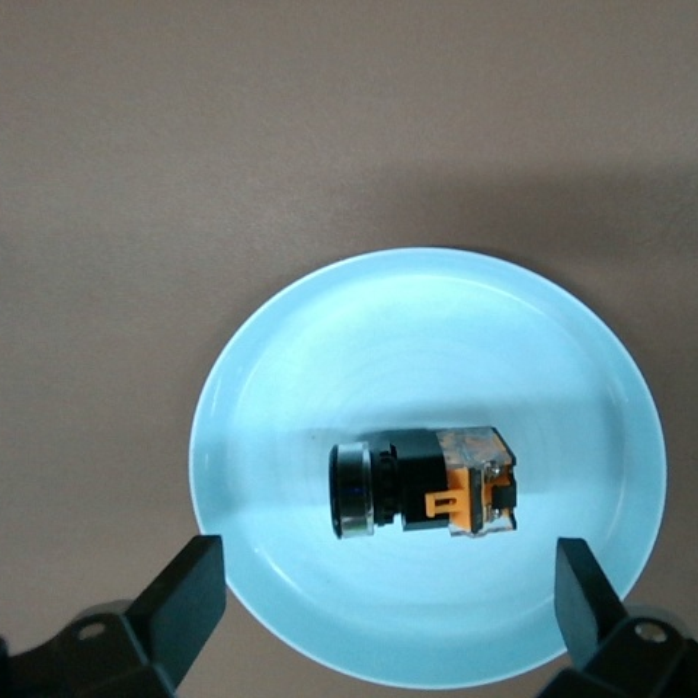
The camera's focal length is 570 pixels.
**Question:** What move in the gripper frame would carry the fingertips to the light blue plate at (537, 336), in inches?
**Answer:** 2.0 inches right, 2.6 inches up, 2.0 inches forward.

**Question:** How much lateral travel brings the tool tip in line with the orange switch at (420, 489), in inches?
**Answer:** 0.3 inches right.

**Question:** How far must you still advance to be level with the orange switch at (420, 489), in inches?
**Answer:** Approx. 1.3 inches.

